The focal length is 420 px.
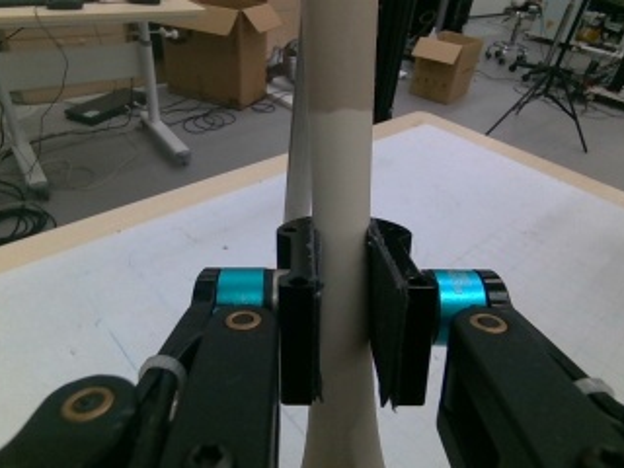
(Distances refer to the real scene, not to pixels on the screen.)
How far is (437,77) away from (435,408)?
284.4 centimetres

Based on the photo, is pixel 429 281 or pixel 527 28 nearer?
pixel 429 281

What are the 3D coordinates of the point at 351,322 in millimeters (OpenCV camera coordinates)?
(9, 20, 95)

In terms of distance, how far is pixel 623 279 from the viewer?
1.612 ft

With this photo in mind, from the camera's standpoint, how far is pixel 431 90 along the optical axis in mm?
2895

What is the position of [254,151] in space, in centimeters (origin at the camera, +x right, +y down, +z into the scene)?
(-28.1, -40.2, 204.5)

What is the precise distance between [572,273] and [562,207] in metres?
0.158

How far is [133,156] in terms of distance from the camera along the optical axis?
74.41 inches

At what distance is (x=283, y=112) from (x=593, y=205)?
6.725 ft

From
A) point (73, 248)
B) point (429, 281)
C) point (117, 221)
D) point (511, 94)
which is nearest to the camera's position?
point (429, 281)

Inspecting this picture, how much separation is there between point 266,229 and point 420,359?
0.429m

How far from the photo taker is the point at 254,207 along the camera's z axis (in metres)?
0.533

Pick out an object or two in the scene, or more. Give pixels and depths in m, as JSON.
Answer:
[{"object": "spatula", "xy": [340, 254], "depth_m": 0.088}]

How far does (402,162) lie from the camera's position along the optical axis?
2.213 feet

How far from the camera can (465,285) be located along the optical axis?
3.23 inches

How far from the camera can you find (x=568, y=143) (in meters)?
2.562

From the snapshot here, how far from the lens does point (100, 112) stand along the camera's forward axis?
2.112 m

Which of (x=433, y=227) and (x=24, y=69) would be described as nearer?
(x=433, y=227)
